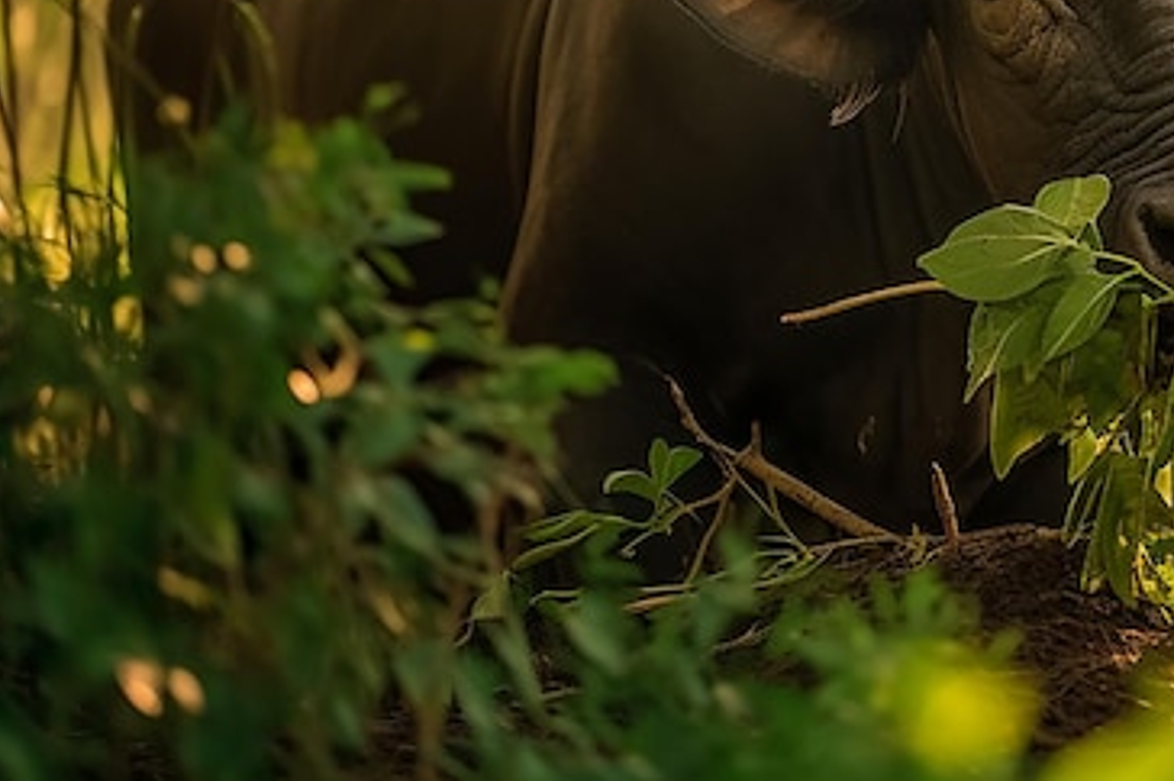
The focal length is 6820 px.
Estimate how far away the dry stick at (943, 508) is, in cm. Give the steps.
Endpoints: (933, 463), (955, 543)
Physical size ≈ 10.8 cm
Size in pixels = √((955 − 933)² + (543 − 463)²) = 83 px
Depth = focal length × physical size ÷ size in pixels = 6820 × 10.8 ÷ 83 = 887.4 cm
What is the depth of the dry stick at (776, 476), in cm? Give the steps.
Endpoints: (662, 377), (893, 542)
Physical size ≈ 39.4 cm
Size in pixels = √((893 − 662)² + (542 − 377)²) = 284 px
Depth = focal length × physical size ÷ size in pixels = 6820 × 39.4 ÷ 284 = 946.2 cm
